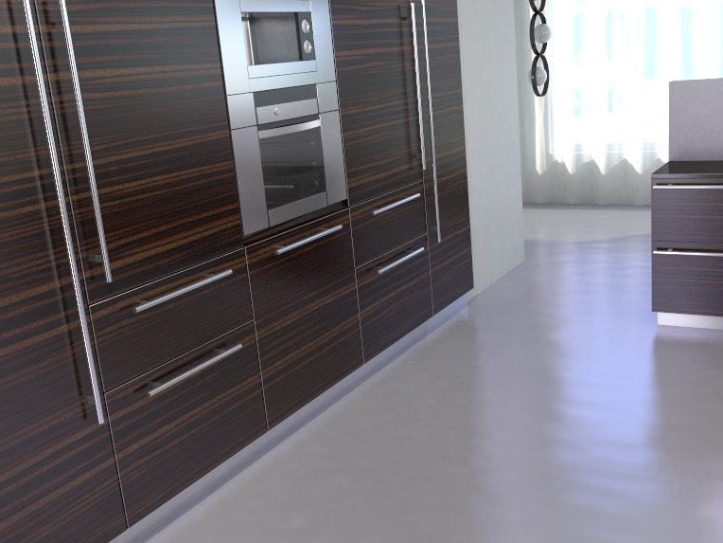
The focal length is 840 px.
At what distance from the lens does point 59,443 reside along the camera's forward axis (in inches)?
103

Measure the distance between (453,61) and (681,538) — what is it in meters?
3.09

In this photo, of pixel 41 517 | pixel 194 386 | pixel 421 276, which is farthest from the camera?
pixel 421 276

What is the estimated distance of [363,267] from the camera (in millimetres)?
4148

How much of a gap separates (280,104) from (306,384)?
1232 mm

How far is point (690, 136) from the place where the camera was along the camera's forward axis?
472cm

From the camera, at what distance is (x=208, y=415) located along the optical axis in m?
3.21

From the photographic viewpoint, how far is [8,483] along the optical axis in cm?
247

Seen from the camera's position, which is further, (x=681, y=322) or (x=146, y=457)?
(x=681, y=322)

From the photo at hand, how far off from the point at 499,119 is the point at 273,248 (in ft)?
9.00

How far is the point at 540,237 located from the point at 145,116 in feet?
15.4

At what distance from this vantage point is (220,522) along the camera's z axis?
3061mm

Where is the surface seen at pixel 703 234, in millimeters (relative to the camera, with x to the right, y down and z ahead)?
(1790, -193, 4366)

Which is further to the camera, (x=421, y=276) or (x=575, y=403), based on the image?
(x=421, y=276)

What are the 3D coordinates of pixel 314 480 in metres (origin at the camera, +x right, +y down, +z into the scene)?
(-0.18, 0.82, 3.30)

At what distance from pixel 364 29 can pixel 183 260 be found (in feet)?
5.39

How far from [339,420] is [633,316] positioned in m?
1.99

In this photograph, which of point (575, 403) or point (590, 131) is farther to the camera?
point (590, 131)

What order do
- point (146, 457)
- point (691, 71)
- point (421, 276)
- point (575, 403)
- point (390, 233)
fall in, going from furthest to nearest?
point (691, 71), point (421, 276), point (390, 233), point (575, 403), point (146, 457)

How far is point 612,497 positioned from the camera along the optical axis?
2974mm

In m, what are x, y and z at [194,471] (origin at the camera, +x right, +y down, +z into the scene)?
(-0.63, 0.75, 3.16)

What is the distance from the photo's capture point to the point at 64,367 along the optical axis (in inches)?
103

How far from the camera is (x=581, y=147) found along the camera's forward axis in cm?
802
